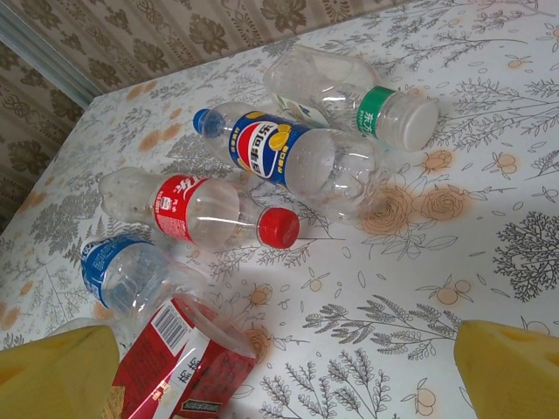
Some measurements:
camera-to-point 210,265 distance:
31.3 cm
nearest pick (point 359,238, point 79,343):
point 79,343
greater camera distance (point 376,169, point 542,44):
point 542,44
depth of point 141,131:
51.9 cm
